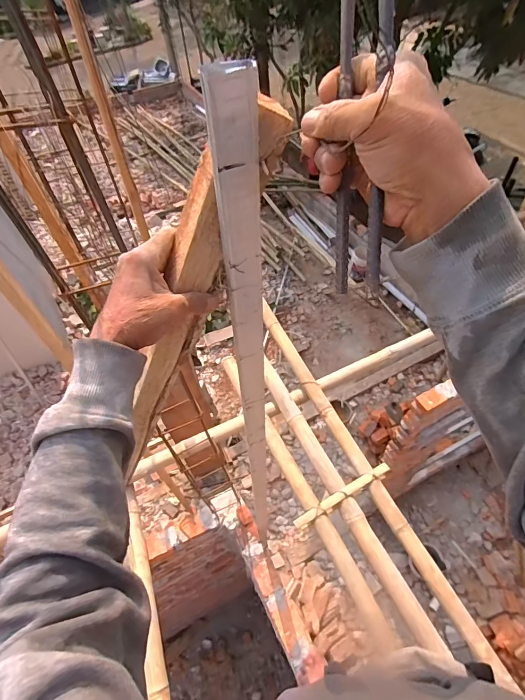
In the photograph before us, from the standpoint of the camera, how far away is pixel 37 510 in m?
0.290

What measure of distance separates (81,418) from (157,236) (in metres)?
0.185

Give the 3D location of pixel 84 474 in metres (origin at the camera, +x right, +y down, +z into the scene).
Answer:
(-0.143, 0.101, 0.303)

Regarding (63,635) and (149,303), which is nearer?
(63,635)

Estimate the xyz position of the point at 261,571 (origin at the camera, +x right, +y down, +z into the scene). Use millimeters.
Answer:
(-4, 838, 1419)

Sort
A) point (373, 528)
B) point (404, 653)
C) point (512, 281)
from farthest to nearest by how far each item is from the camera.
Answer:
point (373, 528) → point (404, 653) → point (512, 281)

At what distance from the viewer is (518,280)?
0.788ft

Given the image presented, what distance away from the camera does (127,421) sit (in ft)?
1.117

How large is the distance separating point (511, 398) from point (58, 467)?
34.8 cm

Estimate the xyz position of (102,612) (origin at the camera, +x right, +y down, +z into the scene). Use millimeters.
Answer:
(-119, 196, 281)

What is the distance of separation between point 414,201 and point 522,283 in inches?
3.38

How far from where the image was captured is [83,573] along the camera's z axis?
0.295m

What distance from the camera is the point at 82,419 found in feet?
1.018

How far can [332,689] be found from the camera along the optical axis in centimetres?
34.9

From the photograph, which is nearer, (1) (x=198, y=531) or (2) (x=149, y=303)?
(2) (x=149, y=303)

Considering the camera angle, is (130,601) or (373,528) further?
(373,528)

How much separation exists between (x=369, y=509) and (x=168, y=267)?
131.3cm

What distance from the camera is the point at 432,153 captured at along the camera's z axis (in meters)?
0.226

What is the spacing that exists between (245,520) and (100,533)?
1347 mm

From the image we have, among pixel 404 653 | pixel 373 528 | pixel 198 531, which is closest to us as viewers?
pixel 404 653

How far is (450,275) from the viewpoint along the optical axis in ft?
0.835

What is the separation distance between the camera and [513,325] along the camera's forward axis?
242mm

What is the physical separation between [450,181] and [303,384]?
1.520m
